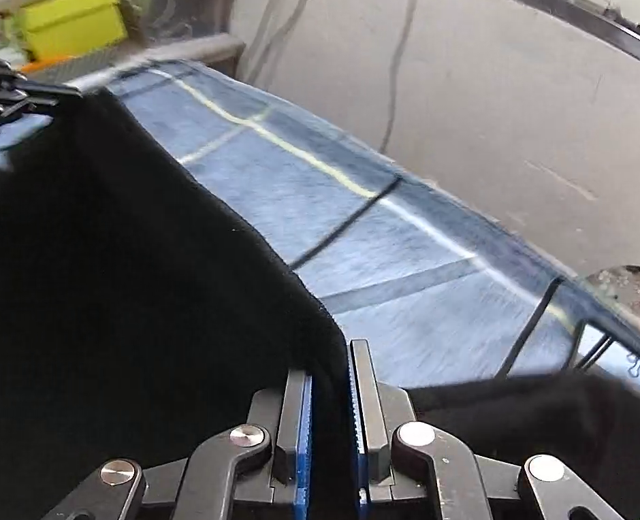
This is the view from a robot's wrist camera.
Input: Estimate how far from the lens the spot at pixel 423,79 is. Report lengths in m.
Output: 0.534m
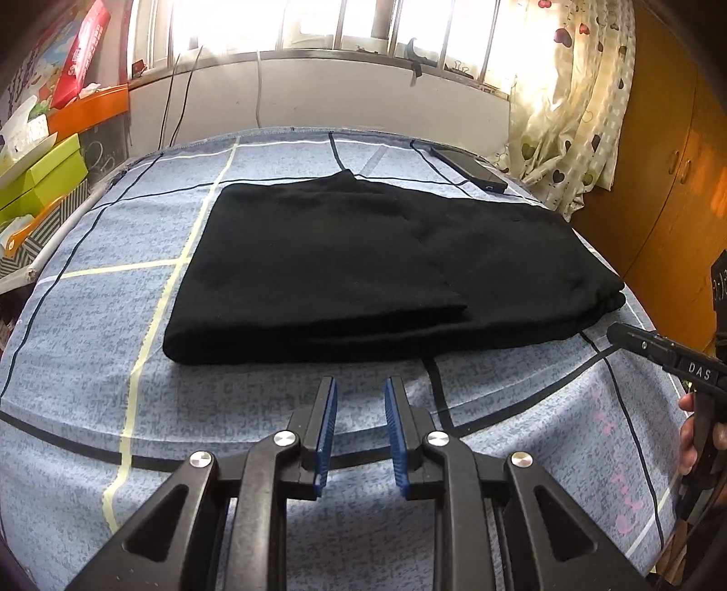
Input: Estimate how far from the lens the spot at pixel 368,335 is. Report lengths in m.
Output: 0.145m
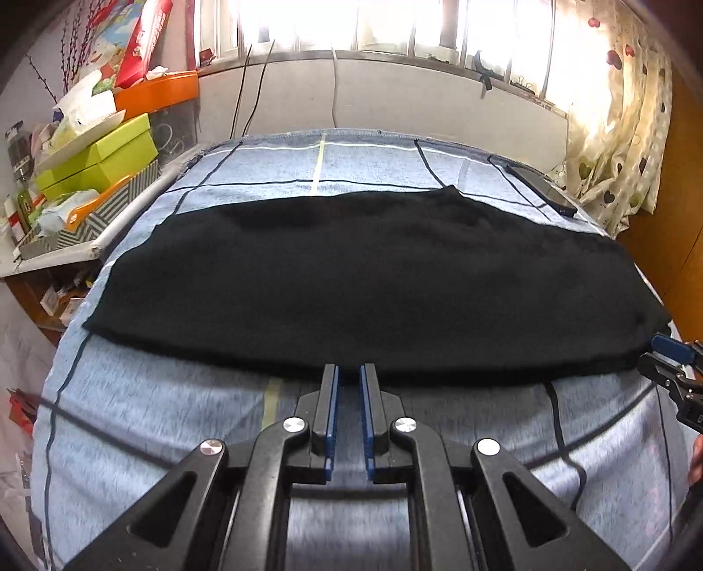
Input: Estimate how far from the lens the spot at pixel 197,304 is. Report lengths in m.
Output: 0.159m
